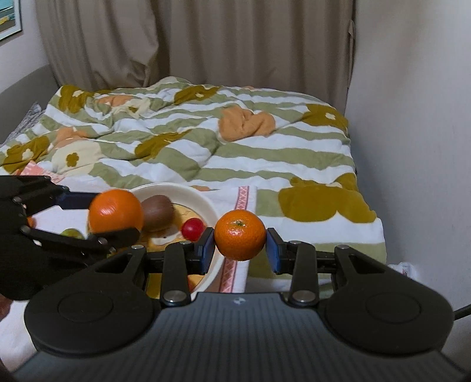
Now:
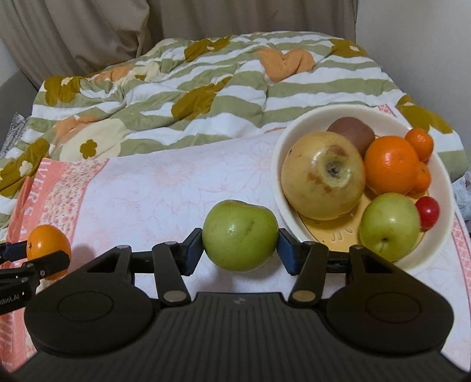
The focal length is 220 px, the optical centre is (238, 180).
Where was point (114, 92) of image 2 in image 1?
[108, 117]
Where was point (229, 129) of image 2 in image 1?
[158, 177]
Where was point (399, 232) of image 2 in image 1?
hidden
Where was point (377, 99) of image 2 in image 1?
[318, 173]
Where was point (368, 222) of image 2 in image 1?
hidden
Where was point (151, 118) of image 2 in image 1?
[120, 150]
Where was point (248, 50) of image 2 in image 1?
[223, 106]
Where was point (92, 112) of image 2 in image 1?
[87, 129]
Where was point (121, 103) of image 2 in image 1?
[110, 128]
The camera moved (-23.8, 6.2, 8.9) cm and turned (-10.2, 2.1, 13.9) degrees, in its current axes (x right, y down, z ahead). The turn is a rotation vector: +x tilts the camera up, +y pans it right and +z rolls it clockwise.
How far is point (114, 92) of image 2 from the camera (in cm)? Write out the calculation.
Match in image 1: (108, 117)
Lens distortion: too large to triangulate
Depth by eye: about 73.6 cm
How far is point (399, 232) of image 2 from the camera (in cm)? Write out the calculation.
Match in image 1: hidden, so can't triangulate
Depth by eye: about 12.7 cm
